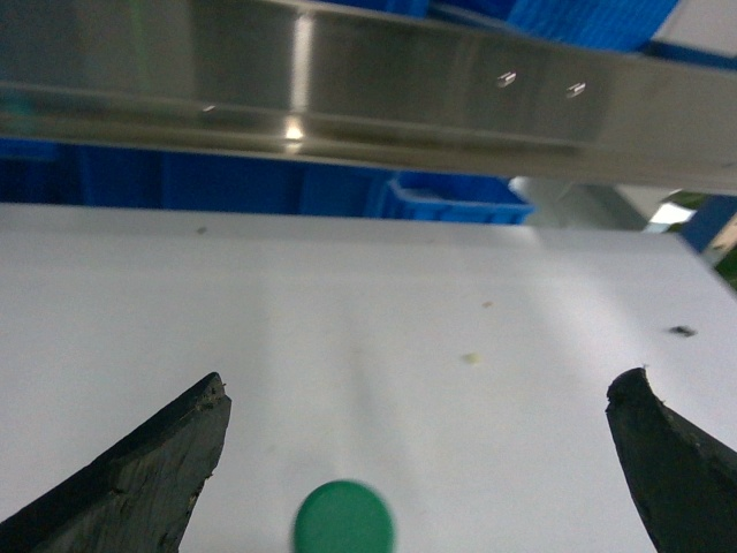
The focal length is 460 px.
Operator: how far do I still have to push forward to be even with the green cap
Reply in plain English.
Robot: The forward distance from the fingertips along the gripper's axis to the green cap is 0.8in.
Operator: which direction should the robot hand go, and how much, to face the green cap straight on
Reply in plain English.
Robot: The alignment correction needed for the green cap in the tool frame is 0.8in to the left and 3.3in down.
